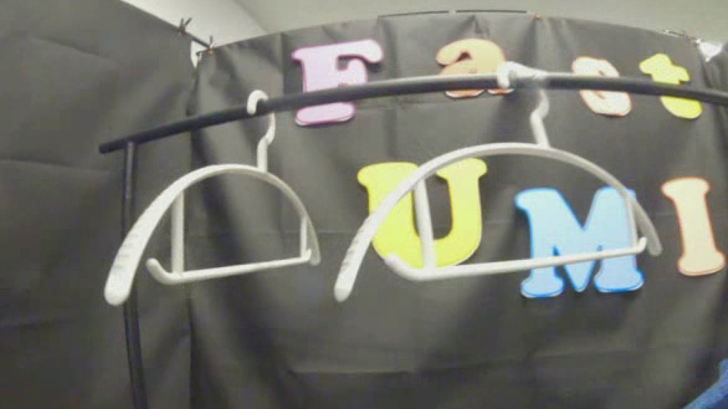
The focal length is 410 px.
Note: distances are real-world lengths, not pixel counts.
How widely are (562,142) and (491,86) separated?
0.80 metres

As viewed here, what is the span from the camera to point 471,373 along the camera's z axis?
81.0 cm

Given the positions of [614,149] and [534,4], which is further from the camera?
[534,4]

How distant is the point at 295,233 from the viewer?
101.6 centimetres

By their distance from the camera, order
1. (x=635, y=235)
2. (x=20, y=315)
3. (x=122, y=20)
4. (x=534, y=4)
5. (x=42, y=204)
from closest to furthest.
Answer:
(x=635, y=235) < (x=20, y=315) < (x=42, y=204) < (x=122, y=20) < (x=534, y=4)

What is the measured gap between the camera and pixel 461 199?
1.00m

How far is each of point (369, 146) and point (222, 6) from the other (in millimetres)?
1971

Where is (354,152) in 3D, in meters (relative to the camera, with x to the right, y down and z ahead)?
(-0.023, -0.165, 1.094)

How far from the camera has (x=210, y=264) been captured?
1029 mm

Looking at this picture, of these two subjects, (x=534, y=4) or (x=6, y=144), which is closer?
(x=6, y=144)

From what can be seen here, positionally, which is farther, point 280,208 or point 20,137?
point 280,208

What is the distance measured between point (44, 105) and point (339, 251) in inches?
34.93

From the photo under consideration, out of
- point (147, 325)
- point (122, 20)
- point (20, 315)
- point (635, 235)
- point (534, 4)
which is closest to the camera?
point (635, 235)

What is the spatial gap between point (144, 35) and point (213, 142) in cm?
55.8

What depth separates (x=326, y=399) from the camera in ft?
2.75

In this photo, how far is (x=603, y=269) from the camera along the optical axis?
2.818 feet

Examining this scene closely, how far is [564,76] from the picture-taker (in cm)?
33.5

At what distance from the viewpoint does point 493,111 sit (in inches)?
42.62

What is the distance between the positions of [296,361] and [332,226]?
0.40 meters

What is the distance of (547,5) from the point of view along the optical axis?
7.734ft

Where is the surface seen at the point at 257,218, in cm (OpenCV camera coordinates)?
(-28.8, 3.9, 105.3)

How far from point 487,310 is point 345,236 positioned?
40.3 cm

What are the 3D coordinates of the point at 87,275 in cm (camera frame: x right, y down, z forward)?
(-65.4, 17.2, 76.4)
